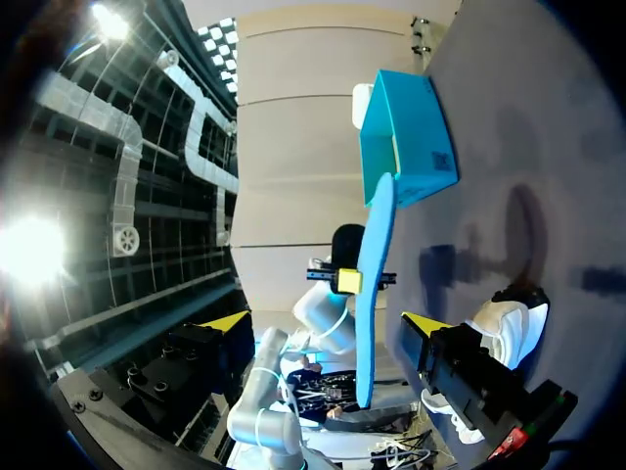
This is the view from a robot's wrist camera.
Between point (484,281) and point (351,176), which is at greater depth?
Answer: point (351,176)
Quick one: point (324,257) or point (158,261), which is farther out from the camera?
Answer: point (158,261)
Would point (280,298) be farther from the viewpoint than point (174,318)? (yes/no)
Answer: no
